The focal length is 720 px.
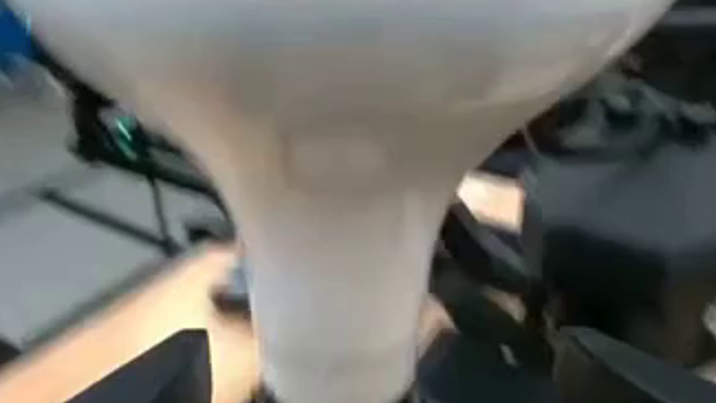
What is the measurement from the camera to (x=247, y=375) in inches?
19.24

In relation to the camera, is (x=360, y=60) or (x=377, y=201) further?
(x=377, y=201)

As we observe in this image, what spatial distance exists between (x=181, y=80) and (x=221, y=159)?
0.019 meters

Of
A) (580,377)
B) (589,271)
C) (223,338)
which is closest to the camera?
(580,377)

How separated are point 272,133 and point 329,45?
19 millimetres

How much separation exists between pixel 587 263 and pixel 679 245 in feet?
0.090

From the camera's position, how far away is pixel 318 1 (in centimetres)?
9.6

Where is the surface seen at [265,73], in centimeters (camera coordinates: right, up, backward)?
(-1.3, 1.8, -10.3)

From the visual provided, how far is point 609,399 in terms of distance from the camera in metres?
0.089

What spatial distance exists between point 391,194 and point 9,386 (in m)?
0.443

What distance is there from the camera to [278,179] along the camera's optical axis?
12.2cm

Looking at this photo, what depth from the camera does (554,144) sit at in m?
0.257

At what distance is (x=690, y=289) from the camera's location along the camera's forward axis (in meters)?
0.230

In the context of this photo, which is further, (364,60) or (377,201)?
(377,201)

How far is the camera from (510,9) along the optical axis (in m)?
0.101

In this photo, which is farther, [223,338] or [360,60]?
[223,338]

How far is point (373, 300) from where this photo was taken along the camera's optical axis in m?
0.142

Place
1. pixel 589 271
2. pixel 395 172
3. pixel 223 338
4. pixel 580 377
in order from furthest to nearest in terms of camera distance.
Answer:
pixel 223 338 → pixel 589 271 → pixel 395 172 → pixel 580 377

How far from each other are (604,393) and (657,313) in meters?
0.152

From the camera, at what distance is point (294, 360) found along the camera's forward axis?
0.484 ft

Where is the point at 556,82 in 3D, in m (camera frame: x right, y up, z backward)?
(0.031, 0.018, -0.114)

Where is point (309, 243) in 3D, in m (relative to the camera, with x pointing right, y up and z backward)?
(-0.009, -0.008, -0.132)

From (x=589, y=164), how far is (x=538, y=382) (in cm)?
8.3
